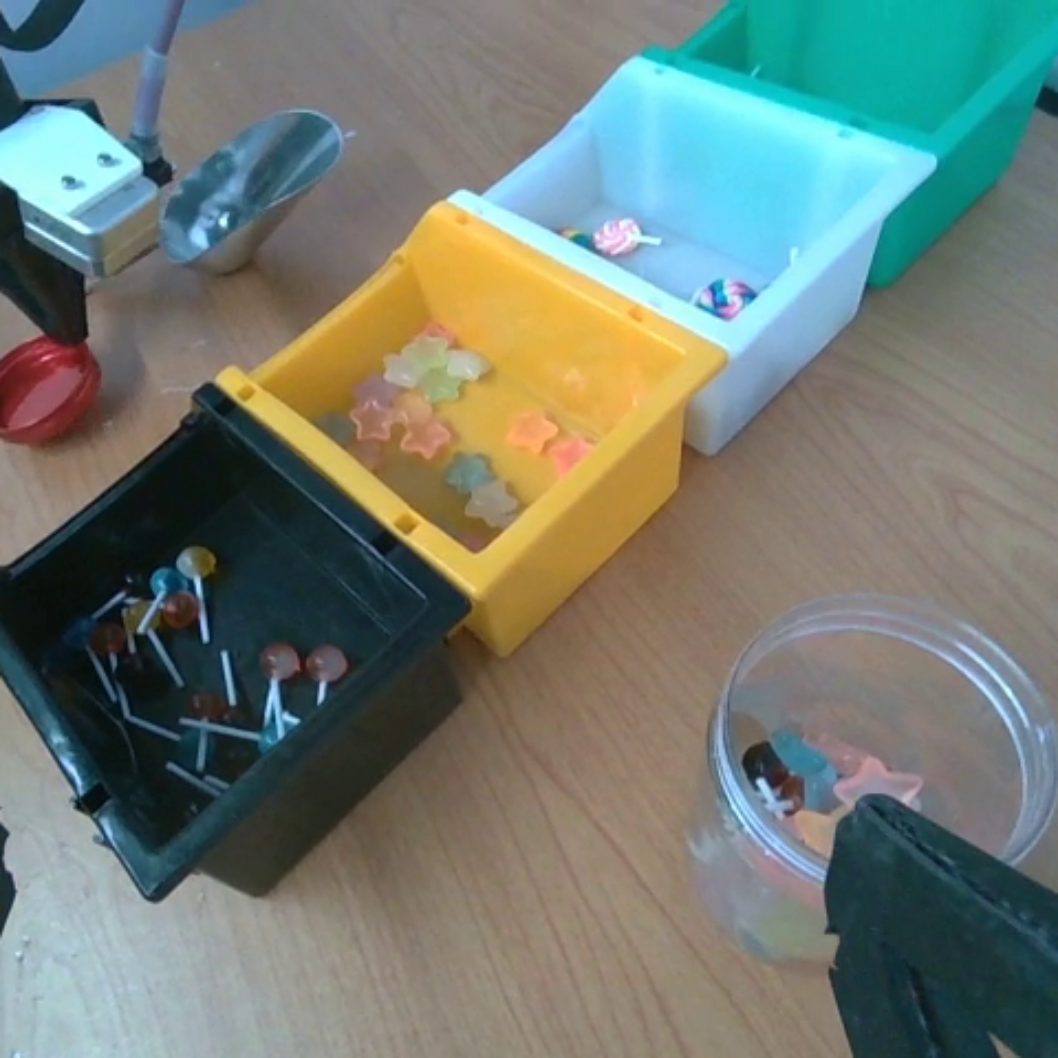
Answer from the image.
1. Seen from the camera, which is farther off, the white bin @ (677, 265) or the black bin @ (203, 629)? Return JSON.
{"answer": "white bin"}
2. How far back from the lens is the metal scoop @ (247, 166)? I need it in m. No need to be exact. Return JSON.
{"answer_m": 0.47}
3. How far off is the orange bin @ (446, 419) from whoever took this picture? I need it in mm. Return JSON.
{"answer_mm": 388}
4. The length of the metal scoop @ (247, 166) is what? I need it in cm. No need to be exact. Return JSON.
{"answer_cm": 11}
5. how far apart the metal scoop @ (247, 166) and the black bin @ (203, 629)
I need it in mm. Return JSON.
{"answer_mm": 264}
